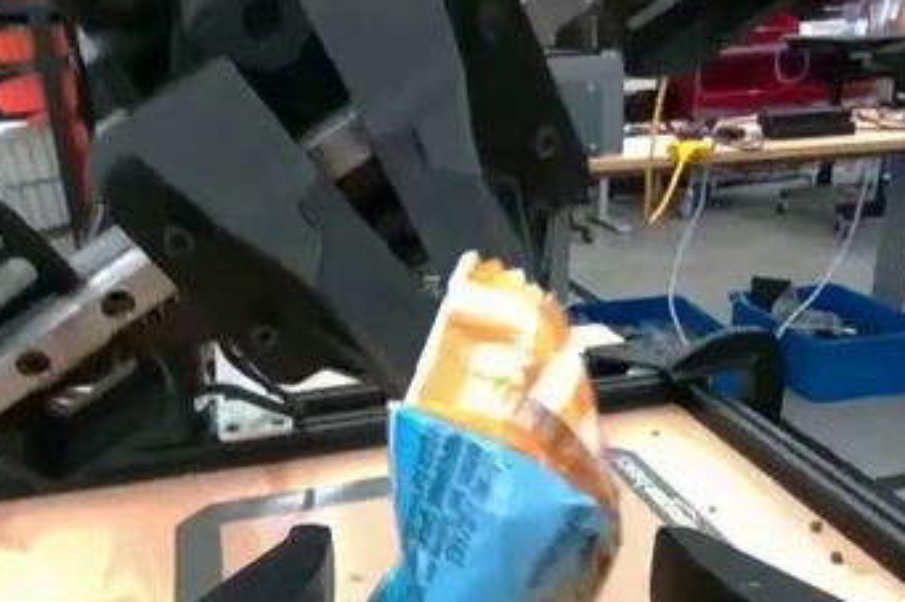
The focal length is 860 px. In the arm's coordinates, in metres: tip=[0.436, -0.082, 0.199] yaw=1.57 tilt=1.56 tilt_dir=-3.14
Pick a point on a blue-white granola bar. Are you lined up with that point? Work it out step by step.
Blue-white granola bar: at (473, 542)
Spot straight below the gripper: (497, 562)
Gap right in the image ≈ -0.003 m
Gap up in the image ≈ -0.023 m (as if seen from straight overhead; perspective puts the point's pixel above the landing spot)
Image right, in the arm's axes = (cos(yaw), sin(yaw)) = (cos(1.57), sin(1.57)) = (0.001, 1.000)
Image up, in the arm's axes = (-sin(yaw), cos(yaw)) = (-1.000, 0.001)
Move = gap right × image right + gap up × image up = -0.003 × (0.001, 1.000) + (-0.023) × (-1.000, 0.001) = (0.023, -0.003) m
New position = tip + move = (0.436, -0.082) + (0.023, -0.003) = (0.459, -0.085) m
Distance to move = √(0.023² + (-0.003)²) = 0.023 m
Lined up (within 0.02 m)? 0.023 ≥ 0.02, so no
